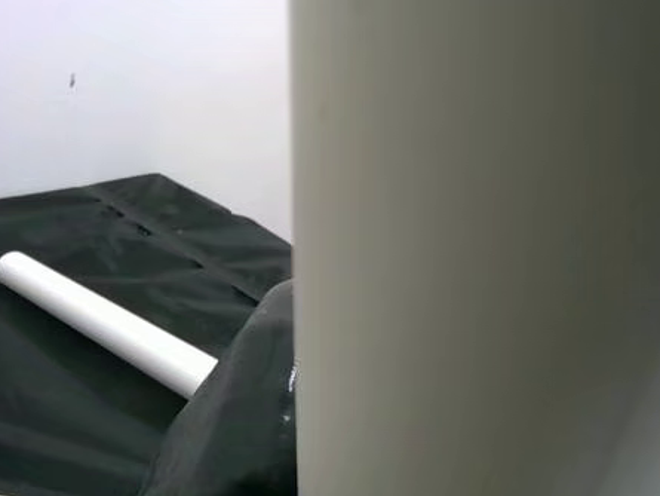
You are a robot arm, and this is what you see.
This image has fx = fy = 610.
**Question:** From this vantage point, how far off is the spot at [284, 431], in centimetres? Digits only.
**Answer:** 6.9

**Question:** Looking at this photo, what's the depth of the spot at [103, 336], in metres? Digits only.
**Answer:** 0.460

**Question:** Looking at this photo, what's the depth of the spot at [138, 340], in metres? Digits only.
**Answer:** 0.452

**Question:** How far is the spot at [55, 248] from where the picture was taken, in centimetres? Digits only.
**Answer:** 58.3

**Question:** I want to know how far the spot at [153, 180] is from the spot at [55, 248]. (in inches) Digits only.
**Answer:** 5.2

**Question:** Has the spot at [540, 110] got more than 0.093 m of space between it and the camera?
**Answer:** no

